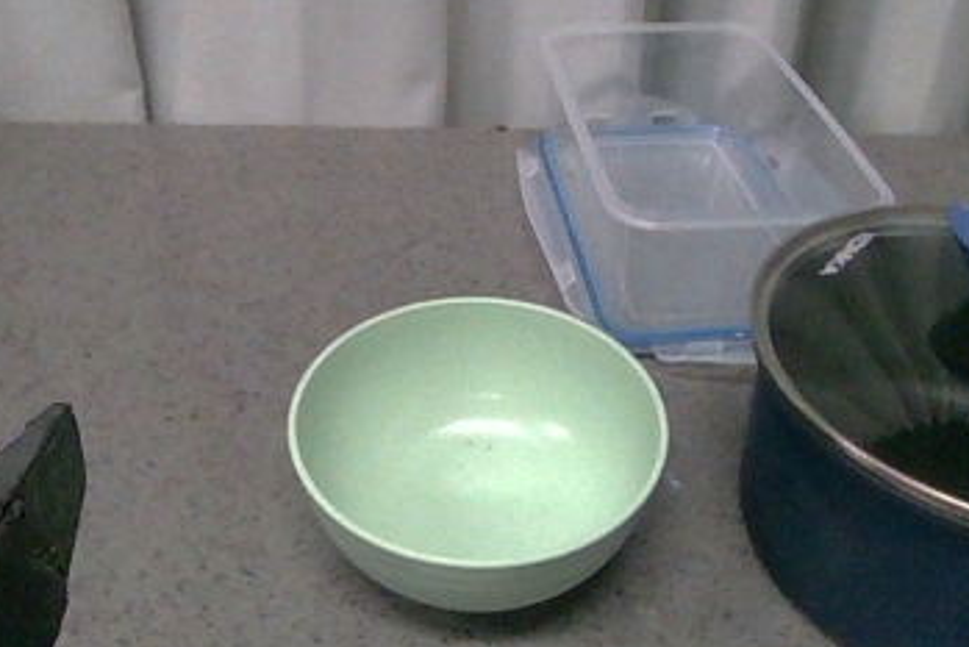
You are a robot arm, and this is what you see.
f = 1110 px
up or down in the cam view to aim at the lidded pot near <870, 531>
Return JSON.
Answer: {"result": "down"}
am i left of the lidded pot near <870, 531>
Return JSON.
Answer: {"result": true}
Let me know the depth of the lidded pot near <870, 531>. I need it in m. No need to be exact. Return JSON.
Answer: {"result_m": 0.35}
